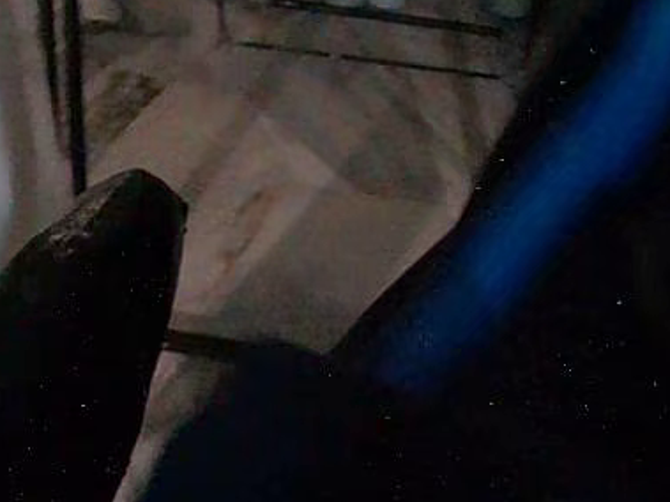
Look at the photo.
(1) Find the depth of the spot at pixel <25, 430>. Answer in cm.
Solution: Approximately 6.4 cm.
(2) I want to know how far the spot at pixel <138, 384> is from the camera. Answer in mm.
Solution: Approximately 85 mm.
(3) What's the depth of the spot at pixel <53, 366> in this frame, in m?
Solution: Approximately 0.068 m.
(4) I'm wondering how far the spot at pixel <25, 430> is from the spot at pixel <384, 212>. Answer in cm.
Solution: Approximately 90.5 cm.
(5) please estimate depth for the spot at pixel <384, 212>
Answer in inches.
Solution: Approximately 37.9 in.
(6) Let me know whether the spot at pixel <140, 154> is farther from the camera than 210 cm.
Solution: No.
